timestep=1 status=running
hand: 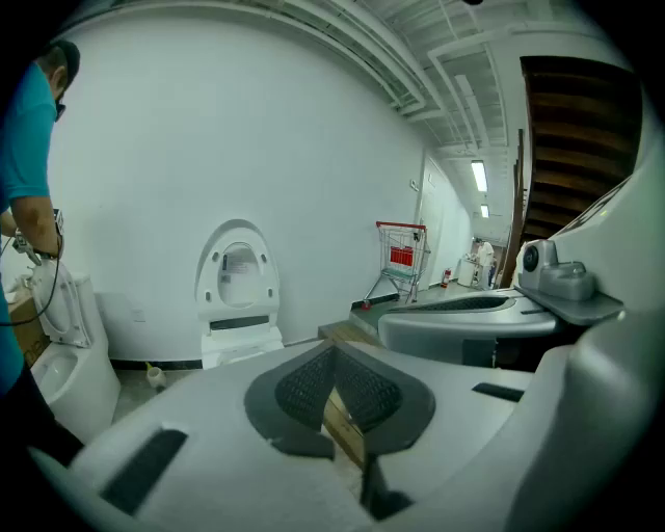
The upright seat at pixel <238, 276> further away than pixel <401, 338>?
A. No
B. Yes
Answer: B.
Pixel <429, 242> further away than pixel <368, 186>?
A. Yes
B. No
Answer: A.
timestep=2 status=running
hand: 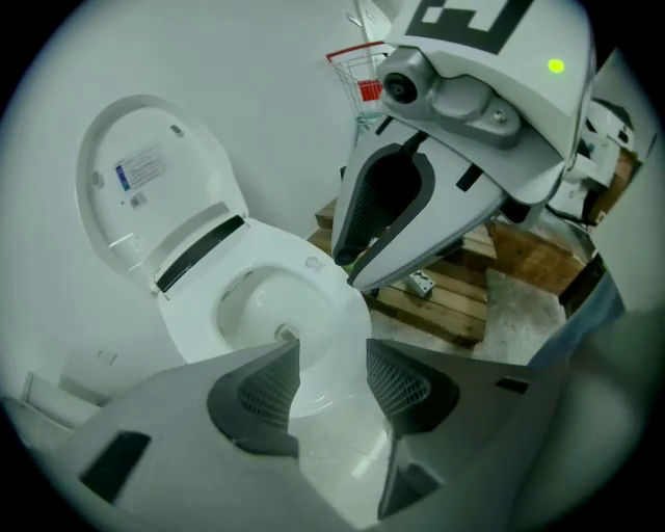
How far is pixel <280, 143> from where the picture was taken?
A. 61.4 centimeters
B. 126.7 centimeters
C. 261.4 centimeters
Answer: A.
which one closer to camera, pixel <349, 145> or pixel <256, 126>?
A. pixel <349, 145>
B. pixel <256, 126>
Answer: B.
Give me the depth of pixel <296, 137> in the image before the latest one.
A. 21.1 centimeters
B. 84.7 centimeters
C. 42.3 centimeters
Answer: B.
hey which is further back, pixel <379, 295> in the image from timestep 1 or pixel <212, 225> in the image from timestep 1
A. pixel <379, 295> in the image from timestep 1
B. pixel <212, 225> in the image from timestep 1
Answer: A.
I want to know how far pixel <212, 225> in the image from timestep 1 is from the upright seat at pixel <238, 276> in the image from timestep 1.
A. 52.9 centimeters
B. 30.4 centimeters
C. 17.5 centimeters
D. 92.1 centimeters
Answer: B.
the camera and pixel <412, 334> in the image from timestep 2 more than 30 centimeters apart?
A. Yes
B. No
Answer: A.
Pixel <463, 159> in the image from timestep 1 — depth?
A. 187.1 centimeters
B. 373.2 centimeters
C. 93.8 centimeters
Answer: A.
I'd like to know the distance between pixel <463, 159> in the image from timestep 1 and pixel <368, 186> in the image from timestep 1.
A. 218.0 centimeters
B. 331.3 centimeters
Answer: A.
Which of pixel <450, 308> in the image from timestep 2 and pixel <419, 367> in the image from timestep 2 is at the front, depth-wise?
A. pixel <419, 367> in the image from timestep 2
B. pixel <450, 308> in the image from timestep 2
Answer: A.
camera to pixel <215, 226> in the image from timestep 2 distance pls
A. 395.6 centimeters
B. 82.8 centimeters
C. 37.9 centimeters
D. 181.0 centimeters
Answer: C.
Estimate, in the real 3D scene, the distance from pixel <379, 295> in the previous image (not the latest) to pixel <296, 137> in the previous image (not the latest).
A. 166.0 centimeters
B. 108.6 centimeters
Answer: A.
